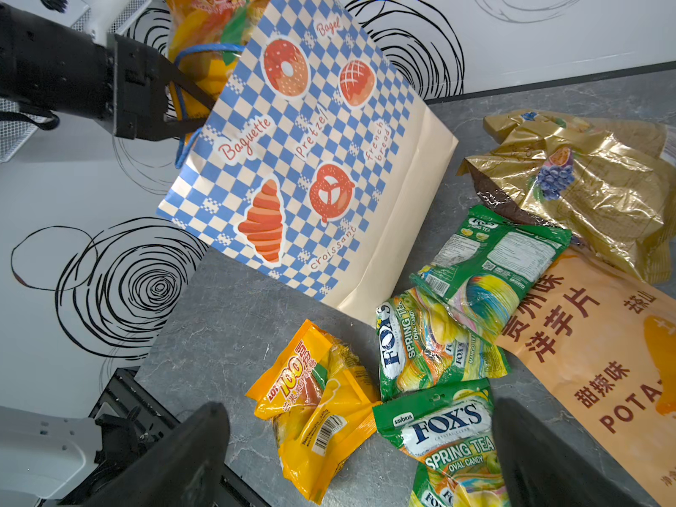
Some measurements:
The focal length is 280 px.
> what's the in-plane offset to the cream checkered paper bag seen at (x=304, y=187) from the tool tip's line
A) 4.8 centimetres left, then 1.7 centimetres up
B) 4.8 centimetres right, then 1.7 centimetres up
A
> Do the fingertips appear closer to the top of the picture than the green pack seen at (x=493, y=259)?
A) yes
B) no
B
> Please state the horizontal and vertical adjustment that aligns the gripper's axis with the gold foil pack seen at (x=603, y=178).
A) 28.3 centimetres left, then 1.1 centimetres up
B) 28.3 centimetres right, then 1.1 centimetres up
B
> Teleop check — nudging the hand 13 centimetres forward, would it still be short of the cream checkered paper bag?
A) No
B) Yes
B
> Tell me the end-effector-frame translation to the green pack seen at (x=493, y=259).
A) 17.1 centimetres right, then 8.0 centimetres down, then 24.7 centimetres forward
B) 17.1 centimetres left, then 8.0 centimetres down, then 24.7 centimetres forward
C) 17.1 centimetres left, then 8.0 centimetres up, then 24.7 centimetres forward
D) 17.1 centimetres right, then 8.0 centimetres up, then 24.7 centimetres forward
A
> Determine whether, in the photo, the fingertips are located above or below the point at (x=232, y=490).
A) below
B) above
B
